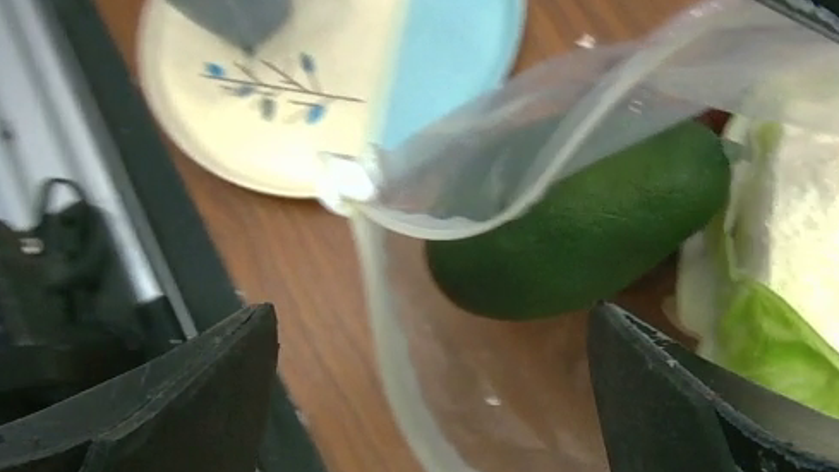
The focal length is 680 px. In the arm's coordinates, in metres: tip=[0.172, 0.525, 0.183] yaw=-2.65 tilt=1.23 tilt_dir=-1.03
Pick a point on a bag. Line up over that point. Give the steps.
Bag: at (488, 397)
Spot straight below the gripper: (482, 402)
Gap right in the picture ~ 0.003 m
Gap up in the picture ~ 0.003 m
Picture right, in the arm's axes = (cos(yaw), sin(yaw)) = (cos(-2.65), sin(-2.65)) = (-0.882, -0.472)
Picture up, in the arm's axes = (-sin(yaw), cos(yaw)) = (0.472, -0.882)
Move = gap right * picture right + gap up * picture up = 0.003 * (-0.882, -0.472) + 0.003 * (0.472, -0.882) = (-0.001, -0.004) m
Goal = tip + move = (0.172, 0.525) + (-0.001, -0.004) = (0.171, 0.521) m
Distance to move = sqrt((-0.001)**2 + (-0.004)**2) = 0.004 m
Lined up before moving (within 0.02 m)? 0.004 < 0.02, so yes
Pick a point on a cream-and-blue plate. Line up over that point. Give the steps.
Cream-and-blue plate: at (405, 24)
Spot straight below the gripper: (482, 402)
Gap right in the picture ~ -0.035 m
Gap up in the picture ~ 0.192 m
Picture right, in the arm's axes = (cos(yaw), sin(yaw)) = (cos(-2.65), sin(-2.65)) = (-0.882, -0.472)
Picture up, in the arm's axes = (-sin(yaw), cos(yaw)) = (0.472, -0.882)
Move = gap right * picture right + gap up * picture up = -0.035 * (-0.882, -0.472) + 0.192 * (0.472, -0.882) = (0.121, -0.153) m
Goal = tip + move = (0.172, 0.525) + (0.121, -0.153) = (0.293, 0.372) m
Distance to move = sqrt(0.121**2 + (-0.153)**2) = 0.195 m
Lined up before moving (within 0.02 m)? 0.195 >= 0.02, so no
